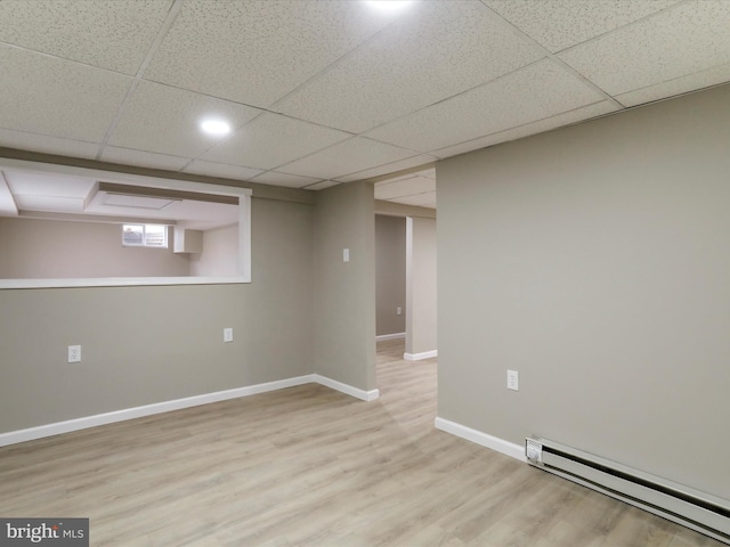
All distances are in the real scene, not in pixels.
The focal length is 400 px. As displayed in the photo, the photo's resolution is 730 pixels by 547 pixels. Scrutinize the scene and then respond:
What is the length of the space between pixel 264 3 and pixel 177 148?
1.86 m

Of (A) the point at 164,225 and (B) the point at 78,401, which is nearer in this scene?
(B) the point at 78,401

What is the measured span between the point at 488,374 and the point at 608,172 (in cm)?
150

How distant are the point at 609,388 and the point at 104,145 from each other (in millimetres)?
3572

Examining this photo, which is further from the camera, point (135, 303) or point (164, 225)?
point (164, 225)

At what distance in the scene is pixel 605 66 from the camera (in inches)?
65.5

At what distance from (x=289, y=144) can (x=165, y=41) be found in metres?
1.25

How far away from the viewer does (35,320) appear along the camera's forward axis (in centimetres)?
300

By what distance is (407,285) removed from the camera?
5.65m

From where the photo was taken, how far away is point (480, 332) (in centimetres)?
287

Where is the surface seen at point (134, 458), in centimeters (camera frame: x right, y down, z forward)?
(-154, 124, 266)

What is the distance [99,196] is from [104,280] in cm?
229

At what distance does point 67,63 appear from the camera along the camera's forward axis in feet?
5.36

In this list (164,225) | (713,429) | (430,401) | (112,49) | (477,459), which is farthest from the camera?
(164,225)

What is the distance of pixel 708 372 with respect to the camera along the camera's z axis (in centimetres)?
191

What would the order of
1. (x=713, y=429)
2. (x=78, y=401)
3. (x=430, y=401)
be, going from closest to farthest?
(x=713, y=429) < (x=78, y=401) < (x=430, y=401)

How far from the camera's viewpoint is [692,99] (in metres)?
1.94

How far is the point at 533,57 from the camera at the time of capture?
1.60 metres

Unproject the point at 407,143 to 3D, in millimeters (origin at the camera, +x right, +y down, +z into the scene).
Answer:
(288, -878, 2670)

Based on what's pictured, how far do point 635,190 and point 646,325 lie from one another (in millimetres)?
720

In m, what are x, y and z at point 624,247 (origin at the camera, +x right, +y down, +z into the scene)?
(1.42, -0.14, 2.18)

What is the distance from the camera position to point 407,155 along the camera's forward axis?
9.73 feet

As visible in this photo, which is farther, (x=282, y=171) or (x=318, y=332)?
(x=318, y=332)
